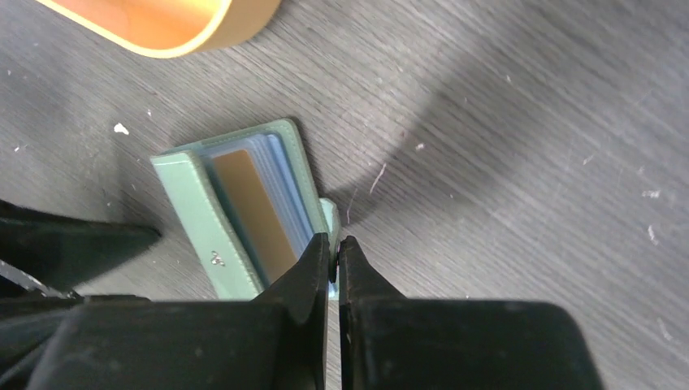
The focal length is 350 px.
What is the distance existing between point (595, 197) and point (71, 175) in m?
0.299

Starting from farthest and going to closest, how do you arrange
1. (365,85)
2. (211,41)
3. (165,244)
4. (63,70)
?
(165,244) > (63,70) > (365,85) > (211,41)

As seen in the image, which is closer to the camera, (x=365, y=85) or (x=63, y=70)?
(x=365, y=85)

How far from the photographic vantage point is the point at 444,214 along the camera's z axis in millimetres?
159

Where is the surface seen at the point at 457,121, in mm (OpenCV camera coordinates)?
(47, -31, 140)

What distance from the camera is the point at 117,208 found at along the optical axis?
235 millimetres

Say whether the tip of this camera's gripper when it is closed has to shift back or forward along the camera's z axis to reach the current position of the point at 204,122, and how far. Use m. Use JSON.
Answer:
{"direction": "forward", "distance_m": 0.031}

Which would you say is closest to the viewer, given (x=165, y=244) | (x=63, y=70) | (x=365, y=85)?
(x=365, y=85)

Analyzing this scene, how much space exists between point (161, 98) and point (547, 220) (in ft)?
0.635

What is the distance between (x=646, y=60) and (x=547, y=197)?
55mm

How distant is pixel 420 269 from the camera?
177 mm

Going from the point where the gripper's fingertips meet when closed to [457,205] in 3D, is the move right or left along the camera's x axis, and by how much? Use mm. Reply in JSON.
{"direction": "right", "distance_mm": 55}

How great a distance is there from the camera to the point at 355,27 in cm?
13.7

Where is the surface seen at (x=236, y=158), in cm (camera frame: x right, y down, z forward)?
(-4.7, -1.9, 15.9)

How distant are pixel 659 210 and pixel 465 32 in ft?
0.322

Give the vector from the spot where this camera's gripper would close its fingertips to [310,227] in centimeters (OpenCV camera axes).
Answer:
(-1.2, -0.4, 2.8)

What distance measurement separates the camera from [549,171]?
137mm

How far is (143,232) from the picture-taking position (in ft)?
0.741

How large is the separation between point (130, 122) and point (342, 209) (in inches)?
5.16

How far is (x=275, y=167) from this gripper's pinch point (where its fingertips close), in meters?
0.046

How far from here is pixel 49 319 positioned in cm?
16.4

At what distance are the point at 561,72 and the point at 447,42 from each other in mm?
41

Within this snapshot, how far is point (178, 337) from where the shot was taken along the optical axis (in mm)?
32

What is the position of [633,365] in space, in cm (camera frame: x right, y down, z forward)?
(13.6, 7.7, 16.1)

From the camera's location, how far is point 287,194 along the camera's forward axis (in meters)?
0.171

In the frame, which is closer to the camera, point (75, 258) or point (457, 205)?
point (457, 205)
